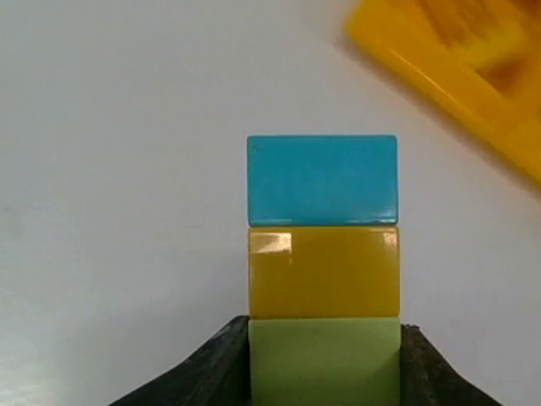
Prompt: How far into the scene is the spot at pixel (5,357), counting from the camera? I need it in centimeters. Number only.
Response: 30

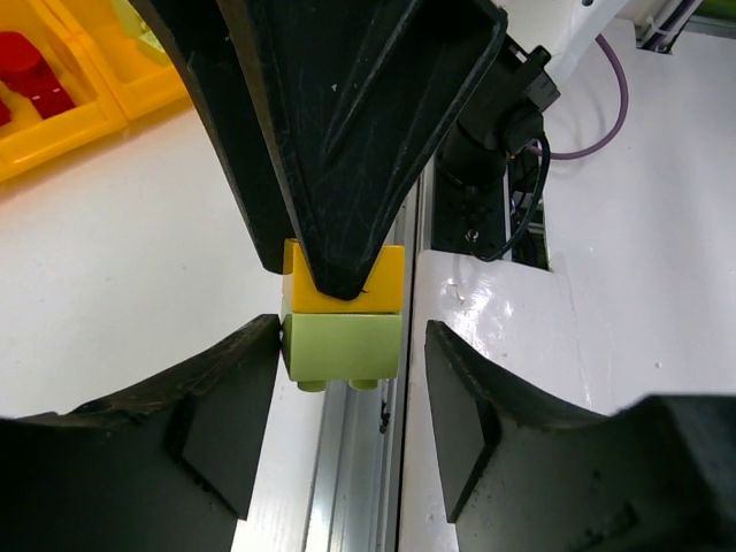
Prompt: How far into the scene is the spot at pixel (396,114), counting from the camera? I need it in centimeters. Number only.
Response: 11

